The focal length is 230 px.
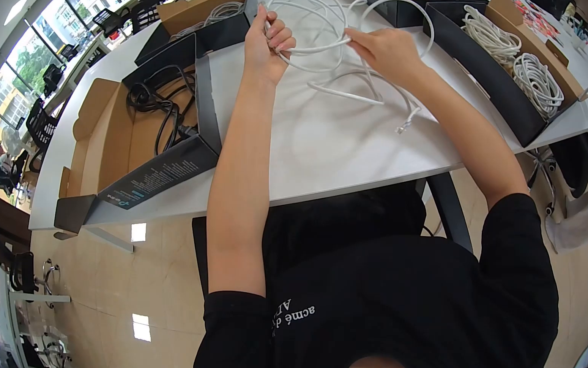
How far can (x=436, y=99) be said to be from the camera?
255mm

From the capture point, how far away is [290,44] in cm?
27.6

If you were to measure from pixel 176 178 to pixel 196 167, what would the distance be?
4.0cm

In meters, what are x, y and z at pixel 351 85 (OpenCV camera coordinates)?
(0.097, -0.164, 0.356)

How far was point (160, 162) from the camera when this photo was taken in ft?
0.942

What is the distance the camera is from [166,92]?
448 millimetres

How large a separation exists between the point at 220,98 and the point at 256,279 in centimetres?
33.3

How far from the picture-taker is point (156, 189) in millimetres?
342

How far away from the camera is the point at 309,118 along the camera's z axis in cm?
34.4

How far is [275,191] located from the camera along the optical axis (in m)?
0.315

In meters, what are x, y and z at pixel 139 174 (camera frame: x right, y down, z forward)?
(-0.229, -0.012, 0.290)

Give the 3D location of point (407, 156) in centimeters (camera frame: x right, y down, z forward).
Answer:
(15.6, -3.6, 29.1)

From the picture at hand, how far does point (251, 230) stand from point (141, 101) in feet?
1.462

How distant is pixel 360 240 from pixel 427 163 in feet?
0.615

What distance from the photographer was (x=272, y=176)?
0.324 m

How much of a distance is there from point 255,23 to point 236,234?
26.9 cm

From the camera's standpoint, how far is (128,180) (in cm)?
29.1
